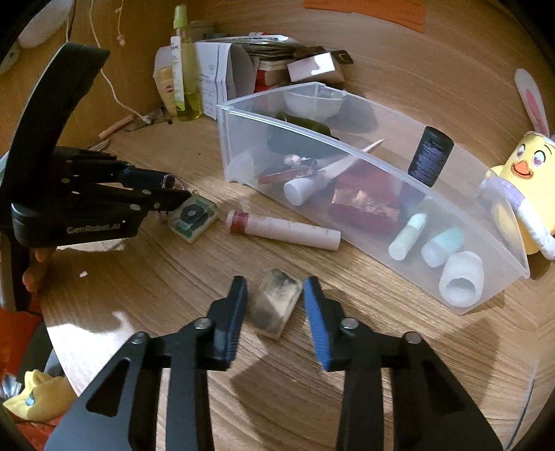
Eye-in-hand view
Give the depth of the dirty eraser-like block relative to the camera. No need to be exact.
About 12 cm

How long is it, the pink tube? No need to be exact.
About 8 cm

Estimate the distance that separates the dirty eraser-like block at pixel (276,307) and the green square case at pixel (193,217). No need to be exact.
About 9 cm

